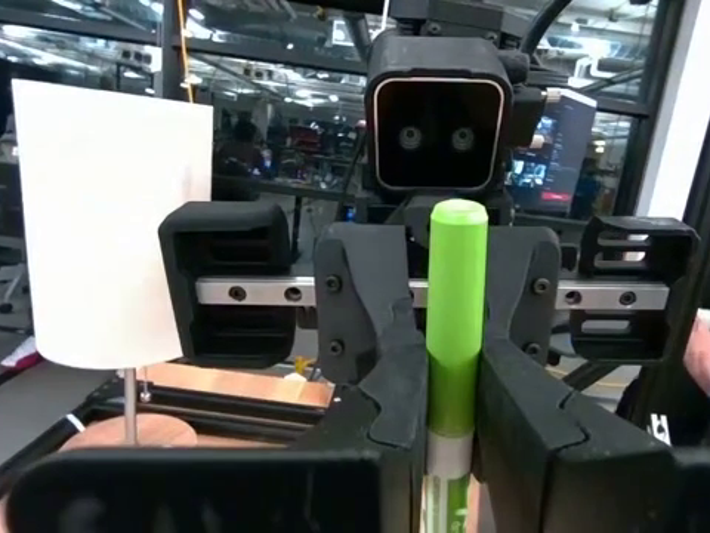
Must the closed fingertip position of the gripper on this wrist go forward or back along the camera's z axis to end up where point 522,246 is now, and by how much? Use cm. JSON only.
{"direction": "forward", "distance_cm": 4.2}

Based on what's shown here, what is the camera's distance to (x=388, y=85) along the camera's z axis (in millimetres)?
158

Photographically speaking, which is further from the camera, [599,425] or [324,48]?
[324,48]

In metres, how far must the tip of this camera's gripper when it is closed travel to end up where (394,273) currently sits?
0.052

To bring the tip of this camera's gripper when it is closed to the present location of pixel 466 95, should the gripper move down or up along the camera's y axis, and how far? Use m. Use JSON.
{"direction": "up", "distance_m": 0.078}

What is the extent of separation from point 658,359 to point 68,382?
8.126 feet

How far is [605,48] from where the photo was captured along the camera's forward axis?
9.787ft

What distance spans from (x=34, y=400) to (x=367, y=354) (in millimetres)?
2347

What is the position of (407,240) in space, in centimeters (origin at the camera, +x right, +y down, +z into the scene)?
(1.9, -0.9, 16.7)

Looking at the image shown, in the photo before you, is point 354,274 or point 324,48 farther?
point 324,48

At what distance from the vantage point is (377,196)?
0.186 metres

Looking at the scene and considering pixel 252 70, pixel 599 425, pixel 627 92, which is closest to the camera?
pixel 599 425

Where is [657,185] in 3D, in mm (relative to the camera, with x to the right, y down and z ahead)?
(1722, -461, 2551)

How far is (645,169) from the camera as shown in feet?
8.916

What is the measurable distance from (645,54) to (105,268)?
3505mm

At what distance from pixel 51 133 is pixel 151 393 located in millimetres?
415

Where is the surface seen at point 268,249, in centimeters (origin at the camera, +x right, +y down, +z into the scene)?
(-3.2, -0.6, 18.3)

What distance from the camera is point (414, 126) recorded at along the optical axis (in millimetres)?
169

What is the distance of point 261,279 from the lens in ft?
0.595

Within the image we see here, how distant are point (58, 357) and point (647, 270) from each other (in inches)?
19.12

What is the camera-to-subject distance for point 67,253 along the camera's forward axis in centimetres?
43.5

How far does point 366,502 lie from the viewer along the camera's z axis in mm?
37

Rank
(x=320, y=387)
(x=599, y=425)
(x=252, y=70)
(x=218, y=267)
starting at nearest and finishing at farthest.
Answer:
(x=599, y=425) < (x=218, y=267) < (x=320, y=387) < (x=252, y=70)

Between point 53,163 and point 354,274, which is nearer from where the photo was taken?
point 354,274

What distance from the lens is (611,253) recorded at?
16.9 centimetres

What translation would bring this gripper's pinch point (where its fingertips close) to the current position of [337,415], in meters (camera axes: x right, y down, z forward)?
(-0.024, 0.001, -0.040)

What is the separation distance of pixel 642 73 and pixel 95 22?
11.647ft
